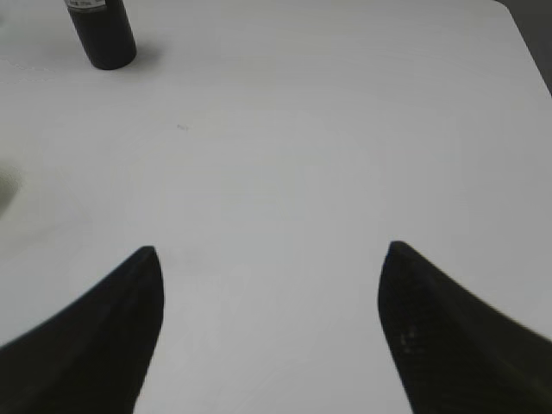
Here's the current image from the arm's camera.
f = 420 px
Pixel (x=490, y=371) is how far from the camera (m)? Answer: 0.070 m
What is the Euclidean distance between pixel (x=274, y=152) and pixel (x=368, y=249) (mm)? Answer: 137 mm
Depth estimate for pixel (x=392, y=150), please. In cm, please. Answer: 42.4 cm
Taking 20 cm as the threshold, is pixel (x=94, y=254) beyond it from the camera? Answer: Yep
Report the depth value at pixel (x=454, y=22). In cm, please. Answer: 56.2 cm
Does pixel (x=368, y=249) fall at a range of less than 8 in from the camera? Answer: Nope
